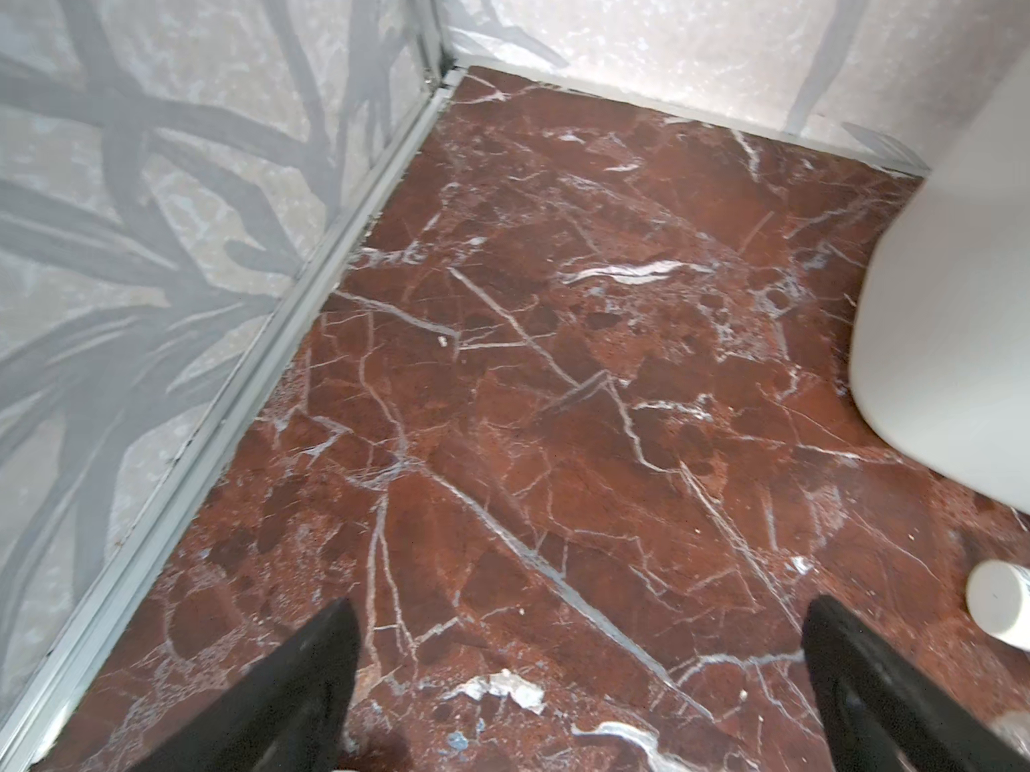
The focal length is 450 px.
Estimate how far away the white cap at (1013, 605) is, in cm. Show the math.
True size ~ 3.9 cm
Edge pixels: (1001, 639), (1027, 569)
Size in the image = sqrt((1027 - 1001)**2 + (639 - 569)**2) = 75 px
Depth = focal length * true size / size in the image = 450 * 3.9 / 75 = 23.4 cm
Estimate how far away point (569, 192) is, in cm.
39.9
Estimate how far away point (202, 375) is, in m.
0.345
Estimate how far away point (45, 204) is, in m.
0.237
